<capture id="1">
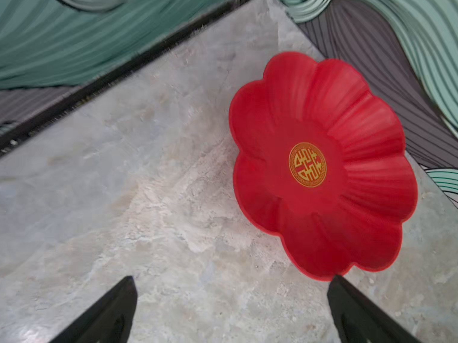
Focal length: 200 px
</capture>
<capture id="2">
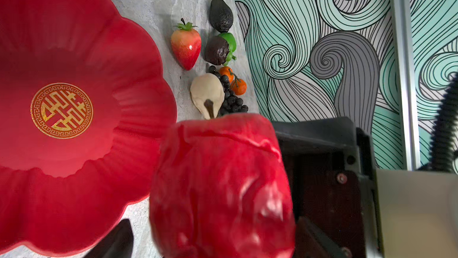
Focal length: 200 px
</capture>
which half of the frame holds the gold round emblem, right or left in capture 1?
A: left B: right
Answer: B: right
